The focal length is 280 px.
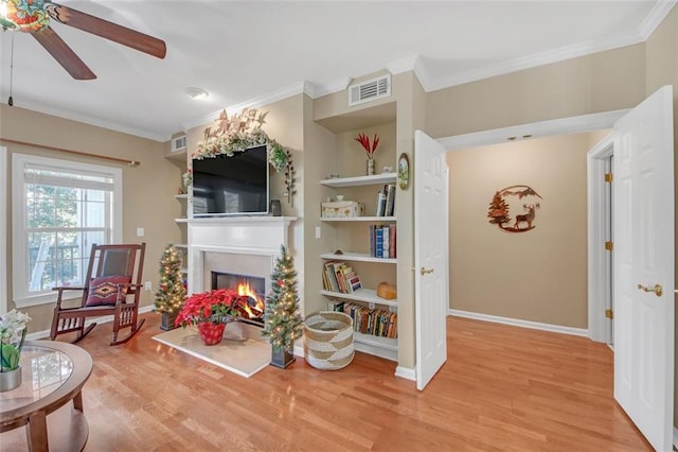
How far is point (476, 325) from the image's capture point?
3492 mm

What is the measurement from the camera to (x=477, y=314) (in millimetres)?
3691

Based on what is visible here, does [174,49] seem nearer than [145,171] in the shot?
Yes

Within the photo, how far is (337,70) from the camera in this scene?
2.42 metres

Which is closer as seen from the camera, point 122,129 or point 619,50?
point 619,50

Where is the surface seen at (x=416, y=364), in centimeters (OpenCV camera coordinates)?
(60, 107, 214)

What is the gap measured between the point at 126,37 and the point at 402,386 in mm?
2873

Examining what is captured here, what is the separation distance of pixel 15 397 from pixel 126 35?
1.95 metres

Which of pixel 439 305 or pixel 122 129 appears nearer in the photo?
pixel 439 305

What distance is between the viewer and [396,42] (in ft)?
6.72

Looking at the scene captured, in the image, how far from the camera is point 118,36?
147 centimetres

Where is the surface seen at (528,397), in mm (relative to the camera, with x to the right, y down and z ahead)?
(1382, 1250, 2023)

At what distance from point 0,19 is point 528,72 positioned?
3.26m

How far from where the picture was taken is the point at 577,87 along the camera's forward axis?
6.75 feet

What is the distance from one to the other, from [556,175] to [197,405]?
166 inches

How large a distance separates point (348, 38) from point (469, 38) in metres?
0.87

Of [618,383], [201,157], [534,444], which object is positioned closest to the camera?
[534,444]

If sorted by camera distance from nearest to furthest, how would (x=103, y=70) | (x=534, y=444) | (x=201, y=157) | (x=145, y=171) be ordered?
(x=534, y=444)
(x=103, y=70)
(x=201, y=157)
(x=145, y=171)

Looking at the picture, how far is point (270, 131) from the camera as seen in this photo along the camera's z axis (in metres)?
2.89

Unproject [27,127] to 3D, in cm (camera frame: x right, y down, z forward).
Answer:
(-342, -107, 304)

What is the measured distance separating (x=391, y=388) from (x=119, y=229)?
3918 millimetres

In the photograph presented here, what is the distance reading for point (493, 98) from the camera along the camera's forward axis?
2326 mm

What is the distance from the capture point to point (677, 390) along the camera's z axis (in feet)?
5.41
